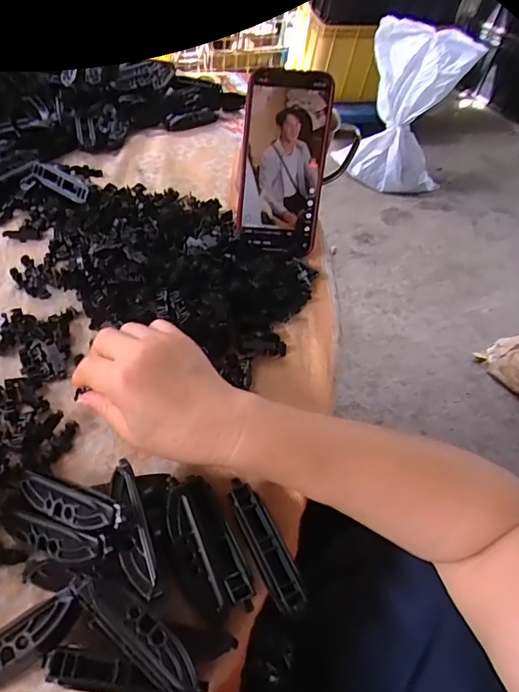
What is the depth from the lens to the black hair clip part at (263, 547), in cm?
28.8
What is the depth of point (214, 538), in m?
0.27
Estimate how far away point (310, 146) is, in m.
0.43
